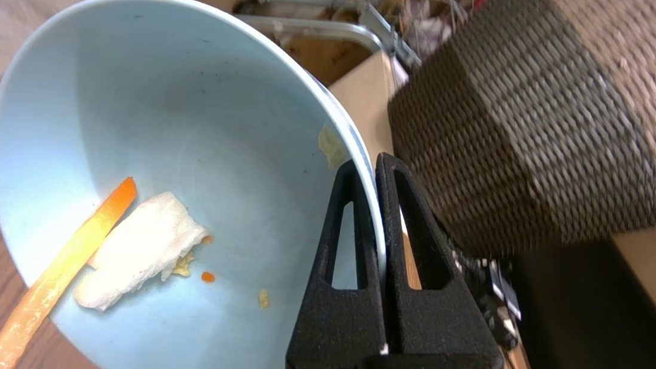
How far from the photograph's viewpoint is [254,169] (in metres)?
0.15

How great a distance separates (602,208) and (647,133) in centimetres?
10.2

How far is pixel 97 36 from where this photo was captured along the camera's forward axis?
3.99 inches

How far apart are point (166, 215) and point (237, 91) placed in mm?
56

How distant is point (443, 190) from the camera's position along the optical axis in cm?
51.9

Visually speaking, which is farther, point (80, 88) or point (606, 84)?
point (606, 84)

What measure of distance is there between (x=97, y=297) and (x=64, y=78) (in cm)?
7.0

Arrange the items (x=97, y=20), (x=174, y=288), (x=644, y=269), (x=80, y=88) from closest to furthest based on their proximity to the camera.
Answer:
1. (x=97, y=20)
2. (x=80, y=88)
3. (x=174, y=288)
4. (x=644, y=269)

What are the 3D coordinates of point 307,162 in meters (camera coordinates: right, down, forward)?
(-0.008, -0.008, 0.141)

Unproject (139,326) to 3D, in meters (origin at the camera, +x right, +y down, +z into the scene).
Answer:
(-0.067, 0.050, 0.139)

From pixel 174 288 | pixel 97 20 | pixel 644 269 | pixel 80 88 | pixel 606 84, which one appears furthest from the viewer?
pixel 644 269

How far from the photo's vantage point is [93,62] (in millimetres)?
112

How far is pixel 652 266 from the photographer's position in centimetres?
64.8

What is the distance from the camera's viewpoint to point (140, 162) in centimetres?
14.9

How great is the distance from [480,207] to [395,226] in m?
0.45

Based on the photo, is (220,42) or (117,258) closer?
(220,42)

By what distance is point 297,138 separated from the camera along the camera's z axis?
0.450ft

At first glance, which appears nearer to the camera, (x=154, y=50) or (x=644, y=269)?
(x=154, y=50)

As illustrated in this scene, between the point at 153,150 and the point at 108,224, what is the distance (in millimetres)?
32

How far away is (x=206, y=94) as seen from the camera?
5.45 inches

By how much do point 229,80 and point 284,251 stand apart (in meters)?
0.07

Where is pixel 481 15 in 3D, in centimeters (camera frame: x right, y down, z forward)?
(20.1, -22.1, 49.6)

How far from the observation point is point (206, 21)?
0.09 metres
